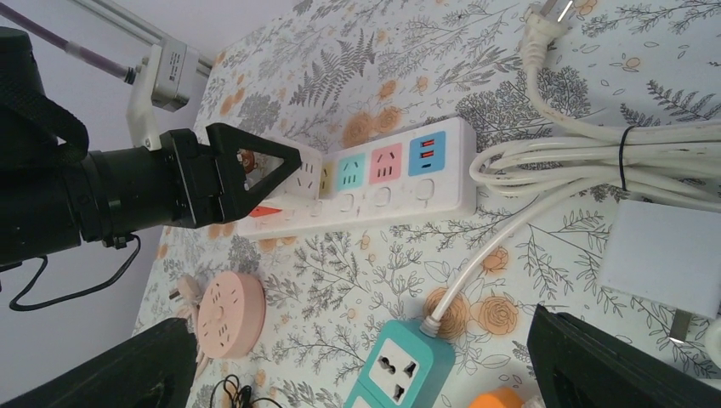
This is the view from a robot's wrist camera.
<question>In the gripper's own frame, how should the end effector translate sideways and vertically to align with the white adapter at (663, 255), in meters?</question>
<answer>0.150 m to the right, 0.030 m down</answer>
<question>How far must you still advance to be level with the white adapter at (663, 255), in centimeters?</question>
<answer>approx. 8.9 cm</answer>
